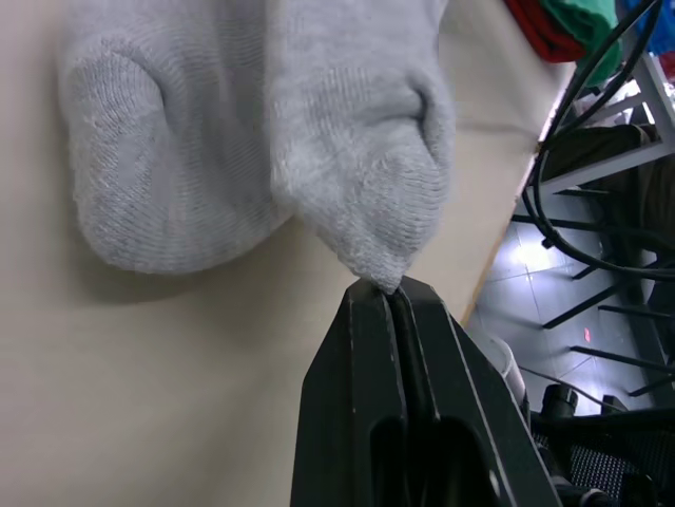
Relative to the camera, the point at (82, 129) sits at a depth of 86 millimeters.
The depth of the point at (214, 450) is 100 millimeters.
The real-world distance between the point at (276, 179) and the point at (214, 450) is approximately 69 millimeters.
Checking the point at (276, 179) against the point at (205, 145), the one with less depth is the point at (276, 179).
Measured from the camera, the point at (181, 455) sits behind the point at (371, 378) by 35 millimeters.
